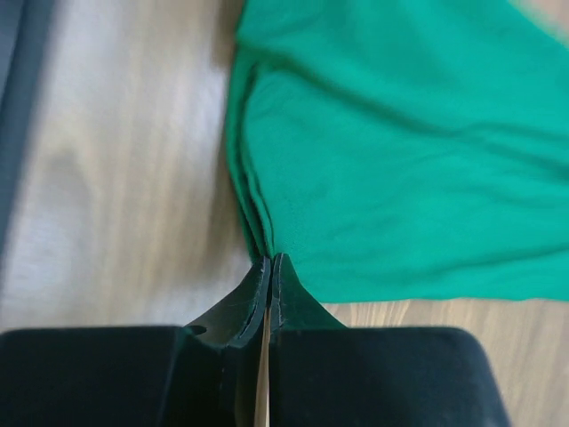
Quick sanity check: point x=145, y=209 more than 8.6 centimetres out from the camera? (Y/N) Answer: Y.
What's the range from the camera to point x=414, y=281? (Unit: cm) Answer in a sentence. Answer: It's 24.8 centimetres away.
If you stretched a string from point x=227, y=133 straight to point x=83, y=84, how long would it be? (Unit: cm) Tell me briefly. Answer: 7.0 centimetres
Could you tell me how far apart point x=26, y=219 and point x=332, y=193 really are? (Unit: cm) Answer in a sentence. Answer: I'd say 15.8 centimetres.
What is the distance between the camera and point x=83, y=84? (Unit: cm) Answer in a sentence. Answer: I'd estimate 16.1 centimetres.
Depth estimate for point x=516, y=303, please. (Unit: cm) Answer in a sentence. Answer: It's roughly 29.9 centimetres from the lens.
If you stretched a string from point x=414, y=281 straight to point x=516, y=303, how long would it be? (Unit: cm) Tell me briefly. Answer: Roughly 12.2 centimetres.
